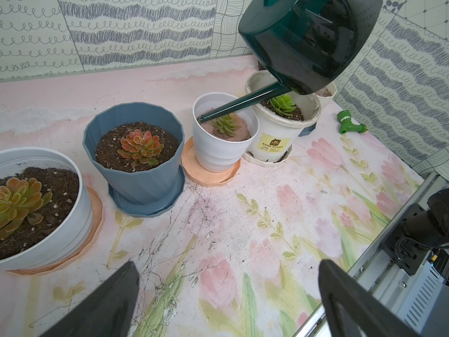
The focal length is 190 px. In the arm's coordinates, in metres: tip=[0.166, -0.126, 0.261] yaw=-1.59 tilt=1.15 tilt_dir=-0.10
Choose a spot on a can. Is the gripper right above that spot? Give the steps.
Can: at (306, 43)
Where the gripper would land: (198, 308)
Gap right in the image ≈ 0.094 m
Gap up in the image ≈ 0.236 m
Image right, in the arm's axes = (cos(yaw), sin(yaw)) = (cos(-1.59), sin(-1.59)) = (-0.019, -1.000)
Image up, in the arm's axes = (-sin(yaw), cos(yaw)) = (1.000, -0.019)
Move = gap right × image right + gap up × image up = 0.094 × (-0.019, -1.000) + 0.236 × (1.000, -0.019) = (0.234, -0.098) m
Goal = tip + move = (0.166, -0.126) + (0.234, -0.098) = (0.400, -0.224) m
Length of the move = √(0.234² + (-0.098)²) = 0.254 m
Lined up (within 0.02 m)? 0.254 ≥ 0.02, so no
